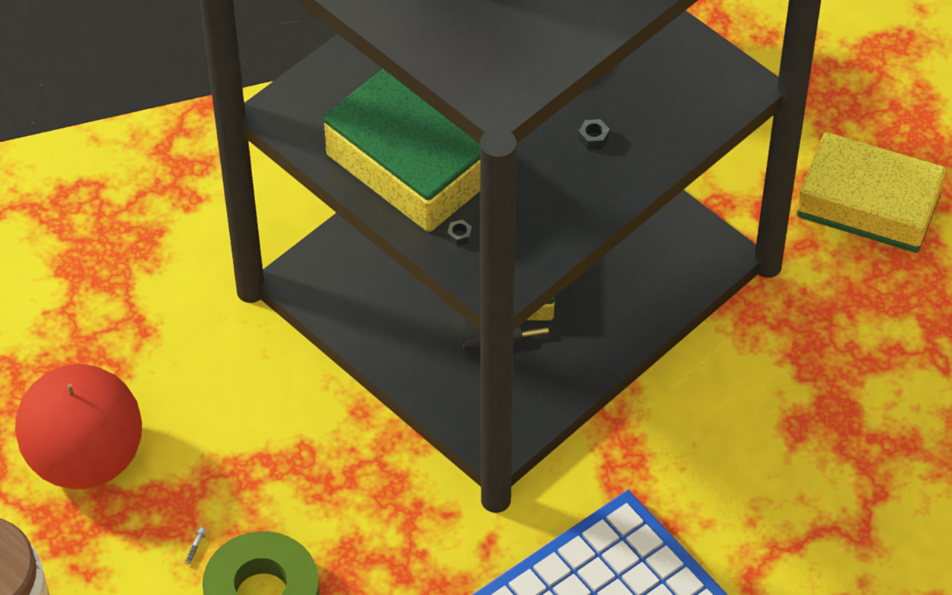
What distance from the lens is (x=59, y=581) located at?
1.68 meters

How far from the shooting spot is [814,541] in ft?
5.55

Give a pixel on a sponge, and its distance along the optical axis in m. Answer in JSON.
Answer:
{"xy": [871, 192], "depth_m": 1.811}

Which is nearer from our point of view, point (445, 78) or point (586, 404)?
point (445, 78)

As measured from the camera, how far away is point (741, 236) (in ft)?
5.94

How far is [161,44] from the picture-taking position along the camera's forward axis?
9.157ft

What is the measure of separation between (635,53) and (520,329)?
19.9 centimetres

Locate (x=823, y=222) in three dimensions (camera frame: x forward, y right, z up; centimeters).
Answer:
(183.0, 23.2, 5.0)

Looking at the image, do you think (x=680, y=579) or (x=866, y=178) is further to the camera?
(x=866, y=178)

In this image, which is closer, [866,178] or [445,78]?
[445,78]

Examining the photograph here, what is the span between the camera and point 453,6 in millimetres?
1475

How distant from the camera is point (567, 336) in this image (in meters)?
1.76

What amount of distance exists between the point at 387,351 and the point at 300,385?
6.0 centimetres

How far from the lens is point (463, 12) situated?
1.47 metres

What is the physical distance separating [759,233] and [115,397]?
429 mm

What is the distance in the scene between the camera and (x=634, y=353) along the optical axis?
1757mm

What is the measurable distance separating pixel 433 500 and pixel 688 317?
20.9 centimetres

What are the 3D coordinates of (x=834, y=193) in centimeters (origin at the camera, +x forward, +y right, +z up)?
(181.0, 23.6, 6.8)
